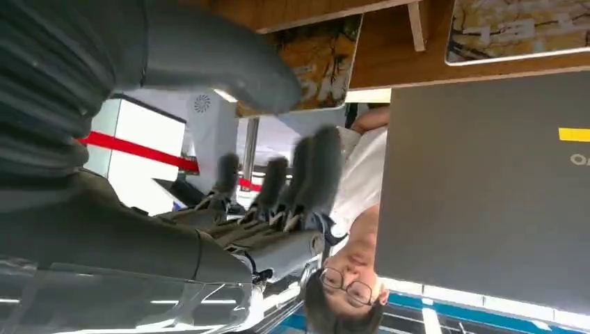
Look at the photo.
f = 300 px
**Work out which of pixel <509, 49> and pixel <485, 122> is closer to the camera.**
Pixel <509, 49>

**Estimate the camera's range to pixel <450, 106>.**
Around 297mm

**What's the depth to pixel <449, 268>?**
Around 248mm

